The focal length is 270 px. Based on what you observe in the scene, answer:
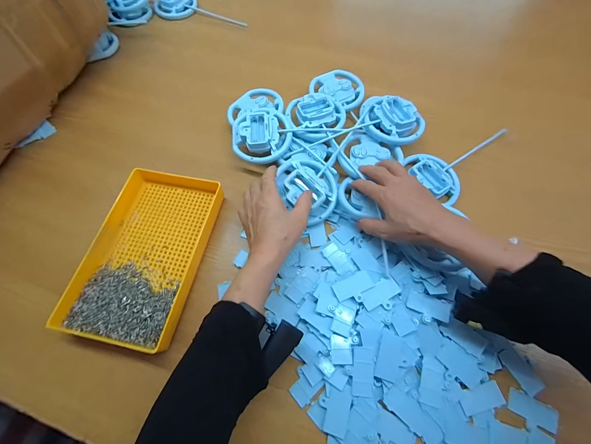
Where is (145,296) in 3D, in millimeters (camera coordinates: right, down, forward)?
(-204, 101, 362)

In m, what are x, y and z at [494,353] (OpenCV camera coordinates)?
(0.256, 0.168, 0.342)

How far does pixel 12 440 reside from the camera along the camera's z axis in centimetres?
74.2

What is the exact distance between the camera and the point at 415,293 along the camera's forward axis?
0.352m

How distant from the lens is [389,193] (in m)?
0.340

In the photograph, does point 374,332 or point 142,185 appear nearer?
point 374,332

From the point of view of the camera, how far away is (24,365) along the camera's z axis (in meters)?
0.345

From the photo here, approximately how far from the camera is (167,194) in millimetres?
440

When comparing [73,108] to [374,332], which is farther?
[73,108]

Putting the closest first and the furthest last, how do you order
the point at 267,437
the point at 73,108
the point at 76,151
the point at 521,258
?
the point at 521,258 < the point at 267,437 < the point at 76,151 < the point at 73,108

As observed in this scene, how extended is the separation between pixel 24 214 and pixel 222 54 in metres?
0.481

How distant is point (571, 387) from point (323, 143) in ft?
1.496

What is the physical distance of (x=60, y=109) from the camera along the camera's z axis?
54.6cm

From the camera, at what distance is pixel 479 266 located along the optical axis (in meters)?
0.288

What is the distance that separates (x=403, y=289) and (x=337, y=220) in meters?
0.138

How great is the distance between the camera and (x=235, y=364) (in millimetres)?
269

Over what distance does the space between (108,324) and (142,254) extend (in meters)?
0.100

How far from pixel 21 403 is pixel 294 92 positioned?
2.051ft

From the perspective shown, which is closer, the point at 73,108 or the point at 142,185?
the point at 142,185

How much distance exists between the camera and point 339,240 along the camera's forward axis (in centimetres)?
40.3

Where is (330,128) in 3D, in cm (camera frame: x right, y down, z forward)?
(6.1, -16.1, 45.8)

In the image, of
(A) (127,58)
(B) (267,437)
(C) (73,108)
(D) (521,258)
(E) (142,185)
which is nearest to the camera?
(D) (521,258)

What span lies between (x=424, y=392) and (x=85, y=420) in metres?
0.422
